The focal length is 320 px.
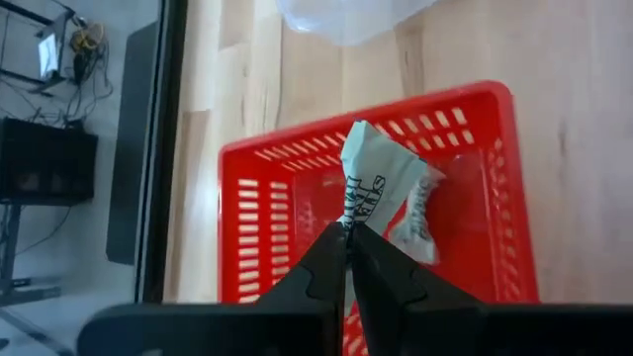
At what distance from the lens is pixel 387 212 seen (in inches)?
4.32

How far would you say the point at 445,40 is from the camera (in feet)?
0.597

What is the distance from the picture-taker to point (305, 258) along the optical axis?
79 mm

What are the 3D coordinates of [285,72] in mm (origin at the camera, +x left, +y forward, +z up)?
(26, 243, 83)

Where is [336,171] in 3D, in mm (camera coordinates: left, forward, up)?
(-11, 202, 6)

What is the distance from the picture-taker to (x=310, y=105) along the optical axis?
22.8cm

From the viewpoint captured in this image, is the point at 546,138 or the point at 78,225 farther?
the point at 78,225

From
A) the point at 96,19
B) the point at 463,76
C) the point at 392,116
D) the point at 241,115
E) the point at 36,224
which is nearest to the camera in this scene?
the point at 392,116

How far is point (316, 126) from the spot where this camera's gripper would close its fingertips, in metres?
0.068

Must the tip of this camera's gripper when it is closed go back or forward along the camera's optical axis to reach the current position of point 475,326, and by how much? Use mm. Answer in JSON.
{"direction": "back", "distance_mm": 73}

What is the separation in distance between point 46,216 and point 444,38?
9.967ft

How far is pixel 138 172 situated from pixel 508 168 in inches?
77.36

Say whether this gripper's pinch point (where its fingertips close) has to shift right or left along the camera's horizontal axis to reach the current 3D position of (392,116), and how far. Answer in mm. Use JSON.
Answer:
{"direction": "right", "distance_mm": 22}

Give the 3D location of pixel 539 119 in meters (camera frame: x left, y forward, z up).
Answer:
(-0.107, 0.154, 0.030)

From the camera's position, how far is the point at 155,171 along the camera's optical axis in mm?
295

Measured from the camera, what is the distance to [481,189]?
16.1 centimetres

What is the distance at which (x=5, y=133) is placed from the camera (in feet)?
5.675

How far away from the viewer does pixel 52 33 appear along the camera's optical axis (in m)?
2.409

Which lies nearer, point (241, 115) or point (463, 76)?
point (463, 76)

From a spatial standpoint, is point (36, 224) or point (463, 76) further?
point (36, 224)

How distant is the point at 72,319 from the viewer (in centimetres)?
200.1

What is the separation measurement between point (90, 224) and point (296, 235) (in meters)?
2.294

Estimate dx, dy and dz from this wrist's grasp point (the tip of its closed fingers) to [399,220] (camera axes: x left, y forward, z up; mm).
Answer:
(-34, 68, -2)

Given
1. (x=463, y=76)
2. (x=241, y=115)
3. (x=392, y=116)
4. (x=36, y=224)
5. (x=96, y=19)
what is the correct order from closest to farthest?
(x=392, y=116), (x=463, y=76), (x=241, y=115), (x=96, y=19), (x=36, y=224)

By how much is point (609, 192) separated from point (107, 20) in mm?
2823

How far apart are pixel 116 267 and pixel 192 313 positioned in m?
2.139

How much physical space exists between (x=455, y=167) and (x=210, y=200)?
0.646 feet
